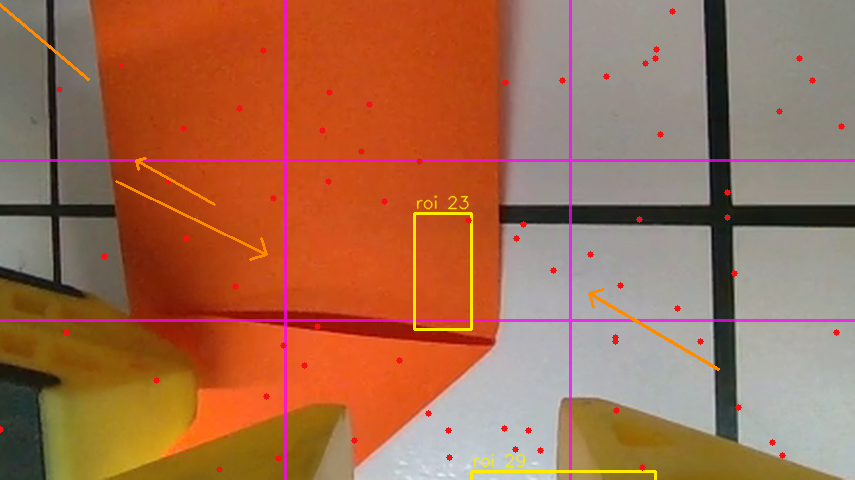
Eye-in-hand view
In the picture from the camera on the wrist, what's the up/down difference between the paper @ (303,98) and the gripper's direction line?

0.5 cm up

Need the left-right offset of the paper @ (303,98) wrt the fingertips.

3.4 cm left

